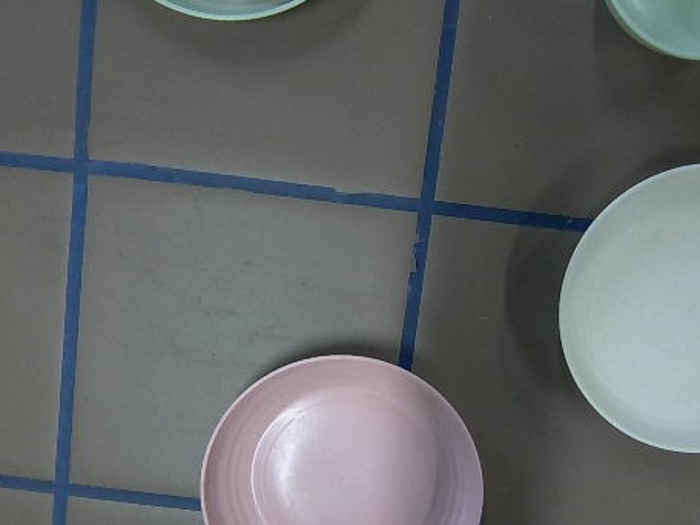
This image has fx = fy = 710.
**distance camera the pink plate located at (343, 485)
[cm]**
52.7 cm, roughly.

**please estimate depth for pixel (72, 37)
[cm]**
I'd say 50.6 cm.

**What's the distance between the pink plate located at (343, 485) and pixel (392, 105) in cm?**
That's roughly 28.0 cm.

